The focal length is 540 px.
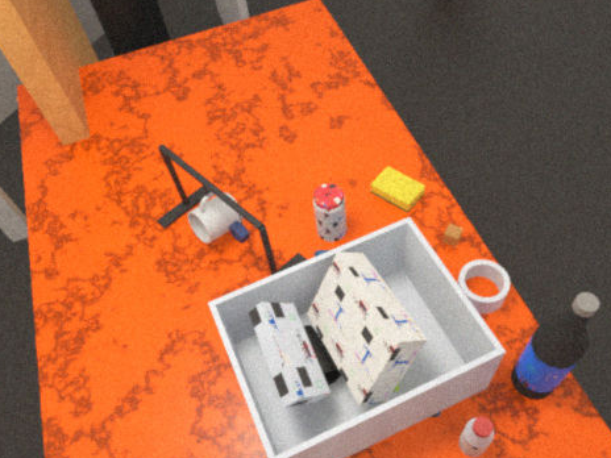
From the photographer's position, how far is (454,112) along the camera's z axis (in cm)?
265.7

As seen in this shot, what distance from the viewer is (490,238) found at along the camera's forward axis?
2213mm

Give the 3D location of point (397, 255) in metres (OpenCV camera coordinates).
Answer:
(0.183, 0.054, 1.083)

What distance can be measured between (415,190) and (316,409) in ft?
1.756

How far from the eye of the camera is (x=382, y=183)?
1.245 m

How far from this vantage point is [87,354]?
109.7 cm

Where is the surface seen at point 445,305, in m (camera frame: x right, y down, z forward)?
(0.256, 0.141, 0.983)

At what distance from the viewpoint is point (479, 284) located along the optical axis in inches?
43.43

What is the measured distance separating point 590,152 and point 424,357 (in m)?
1.851

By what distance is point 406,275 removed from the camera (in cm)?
112.9

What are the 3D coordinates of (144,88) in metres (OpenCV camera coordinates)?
(-0.461, -0.399, 1.576)

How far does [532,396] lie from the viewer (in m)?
0.948

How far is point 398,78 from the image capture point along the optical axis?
2.841m

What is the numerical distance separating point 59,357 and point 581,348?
965 millimetres

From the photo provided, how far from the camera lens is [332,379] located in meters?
1.004

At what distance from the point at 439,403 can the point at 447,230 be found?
38.6 centimetres

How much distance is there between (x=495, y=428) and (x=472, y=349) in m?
0.145
